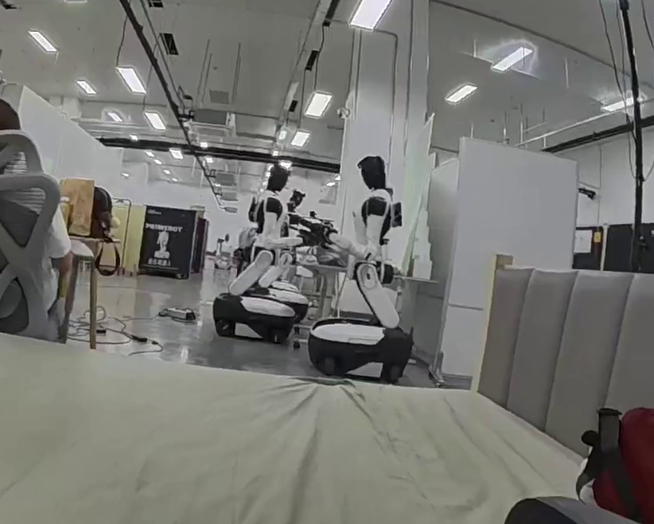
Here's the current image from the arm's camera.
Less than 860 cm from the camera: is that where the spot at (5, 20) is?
yep
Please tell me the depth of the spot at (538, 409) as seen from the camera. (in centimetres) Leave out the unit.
89.5
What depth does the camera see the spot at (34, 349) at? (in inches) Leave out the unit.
35.4
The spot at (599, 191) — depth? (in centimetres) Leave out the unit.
701.3
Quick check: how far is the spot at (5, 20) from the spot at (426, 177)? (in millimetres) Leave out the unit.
7044
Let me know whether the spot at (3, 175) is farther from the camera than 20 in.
yep
